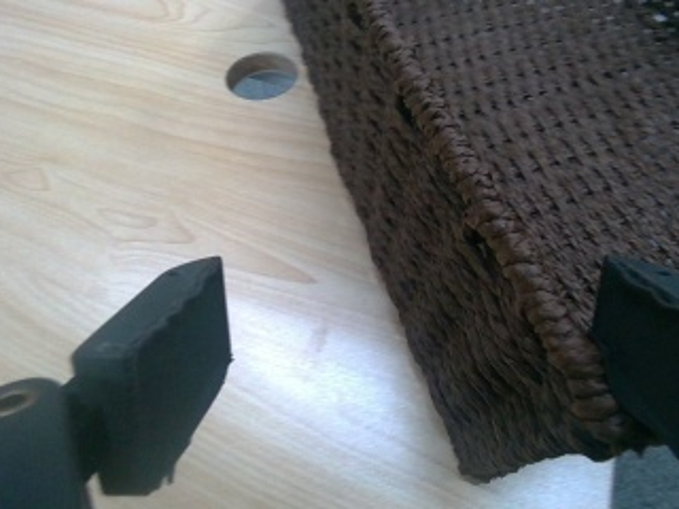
Prompt: What's the spatial distance between point (x=387, y=242) and point (x=37, y=56) (centimetres)? A rough figure will do.
Response: Just about 31 centimeters.

Prompt: How much farther away does point (x=37, y=56) sit than point (x=62, y=293) (centimetres)? A rough figure will do.
Response: Point (x=37, y=56) sits 10 centimeters further back.

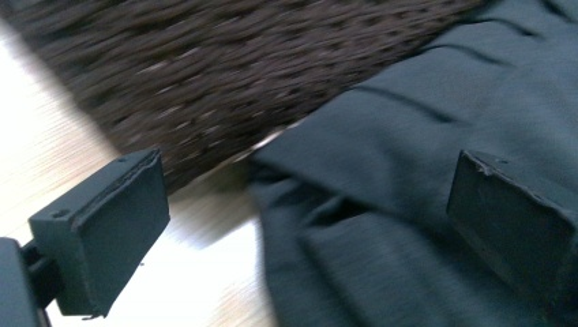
Prompt: What's the spatial distance between point (x=207, y=149) and point (x=304, y=198) (centimetres)? A rough figure will do.
Response: Just about 6 centimeters.

